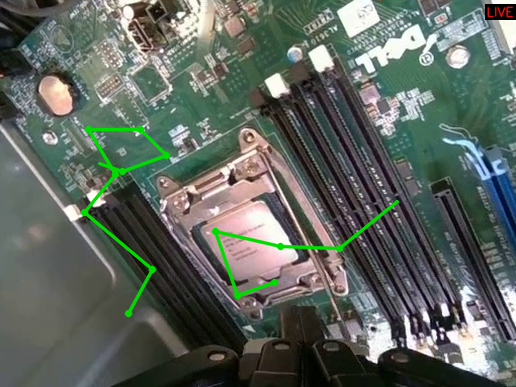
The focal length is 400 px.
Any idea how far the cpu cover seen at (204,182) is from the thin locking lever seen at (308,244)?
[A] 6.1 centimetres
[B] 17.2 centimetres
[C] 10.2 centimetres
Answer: [A] 6.1 centimetres
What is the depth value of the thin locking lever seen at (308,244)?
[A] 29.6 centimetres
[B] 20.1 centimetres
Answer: [B] 20.1 centimetres
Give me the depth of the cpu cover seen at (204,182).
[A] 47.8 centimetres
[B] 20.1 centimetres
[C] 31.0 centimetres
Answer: [B] 20.1 centimetres
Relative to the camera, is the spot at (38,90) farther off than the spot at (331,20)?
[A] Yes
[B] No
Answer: [A] Yes
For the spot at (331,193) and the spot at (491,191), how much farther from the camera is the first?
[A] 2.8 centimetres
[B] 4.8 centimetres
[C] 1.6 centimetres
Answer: [A] 2.8 centimetres
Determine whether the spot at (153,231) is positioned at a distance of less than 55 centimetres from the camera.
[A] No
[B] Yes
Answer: [B] Yes
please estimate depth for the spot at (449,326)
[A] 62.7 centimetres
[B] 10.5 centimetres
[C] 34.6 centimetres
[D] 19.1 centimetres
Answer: [D] 19.1 centimetres
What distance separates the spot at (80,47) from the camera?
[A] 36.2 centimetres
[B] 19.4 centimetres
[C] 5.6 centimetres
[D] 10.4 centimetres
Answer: [B] 19.4 centimetres
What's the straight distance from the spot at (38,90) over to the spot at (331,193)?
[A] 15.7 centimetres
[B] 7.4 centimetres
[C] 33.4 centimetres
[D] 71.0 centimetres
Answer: [A] 15.7 centimetres
